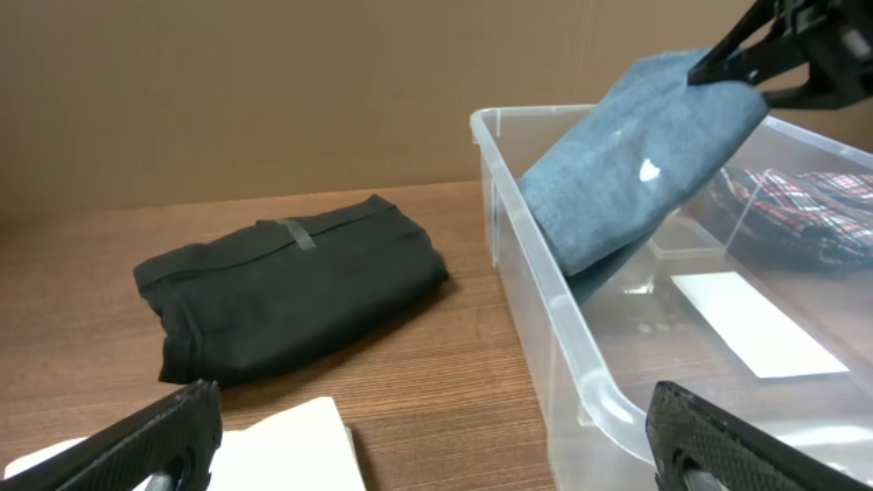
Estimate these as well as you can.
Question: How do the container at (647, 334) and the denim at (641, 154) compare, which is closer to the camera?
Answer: denim

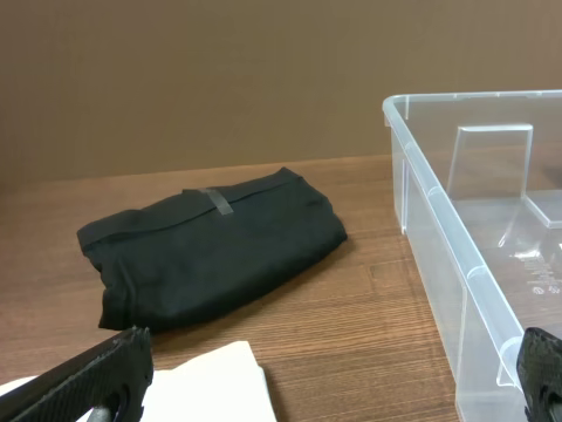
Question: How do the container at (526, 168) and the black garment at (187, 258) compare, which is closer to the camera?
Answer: black garment

